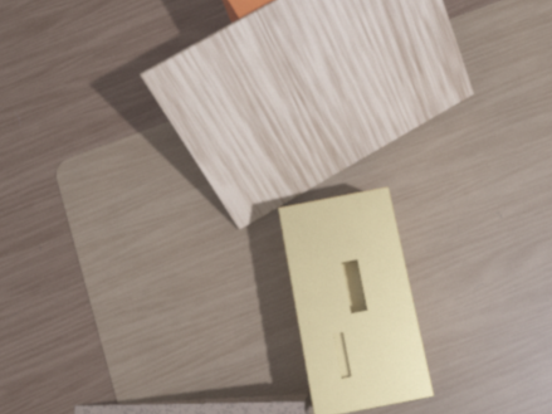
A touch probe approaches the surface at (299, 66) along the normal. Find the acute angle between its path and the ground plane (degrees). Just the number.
48
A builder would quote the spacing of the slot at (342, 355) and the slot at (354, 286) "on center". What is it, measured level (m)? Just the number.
0.04
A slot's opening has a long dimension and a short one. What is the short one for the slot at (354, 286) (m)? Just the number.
0.01
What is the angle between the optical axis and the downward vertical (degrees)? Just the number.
12
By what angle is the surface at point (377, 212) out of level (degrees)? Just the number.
0
